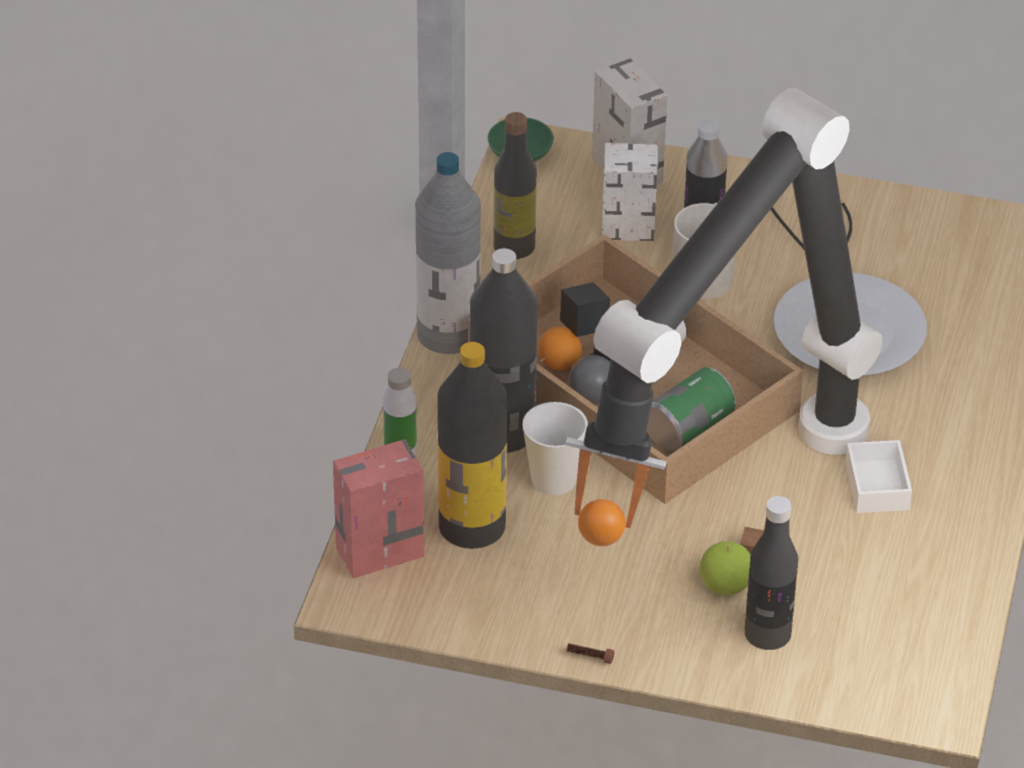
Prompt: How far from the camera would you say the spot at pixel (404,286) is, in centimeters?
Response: 625 centimeters.

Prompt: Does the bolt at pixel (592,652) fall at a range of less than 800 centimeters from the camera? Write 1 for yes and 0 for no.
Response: 1

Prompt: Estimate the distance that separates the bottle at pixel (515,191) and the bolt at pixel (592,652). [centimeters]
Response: Around 78 centimeters.

